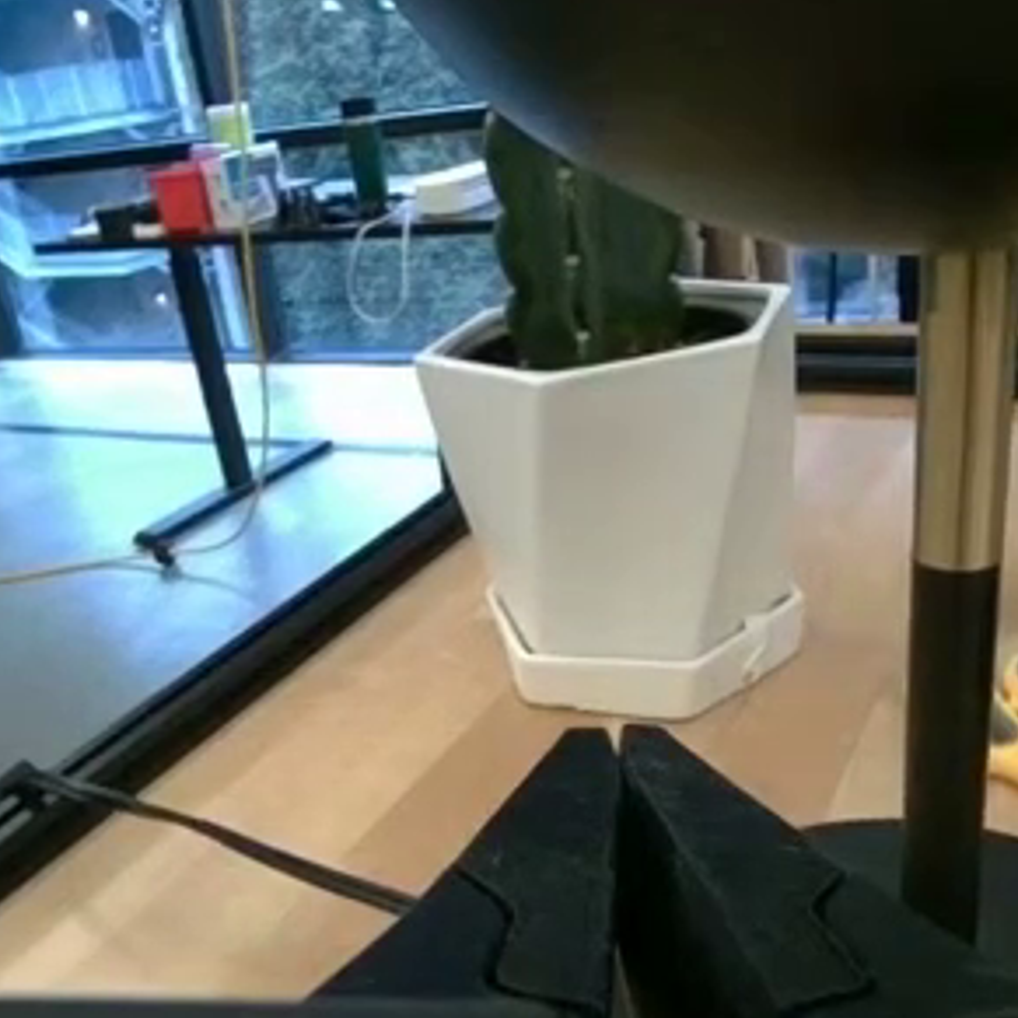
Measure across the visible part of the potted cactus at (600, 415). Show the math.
Actual span ≈ 13.0 cm
Endpoints: (436, 420), (793, 411)
Span in the image = sqrt((793 - 436)^2 + (420 - 411)^2) = 357 px
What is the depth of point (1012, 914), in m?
0.283
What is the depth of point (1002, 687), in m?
0.425
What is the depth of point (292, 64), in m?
3.488
